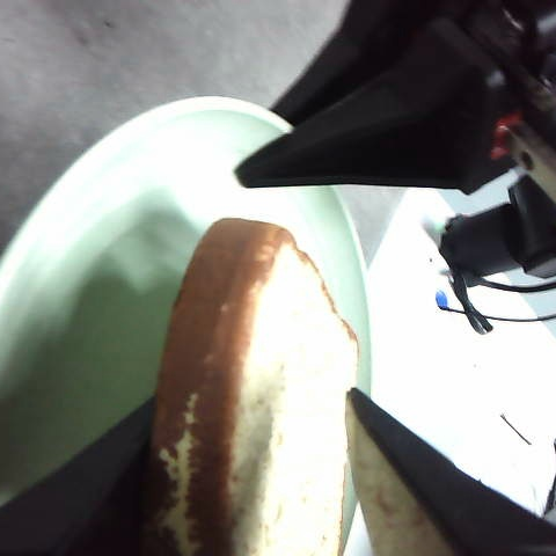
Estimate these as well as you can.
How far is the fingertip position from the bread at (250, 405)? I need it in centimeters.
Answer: Around 3.1 cm, I'd say.
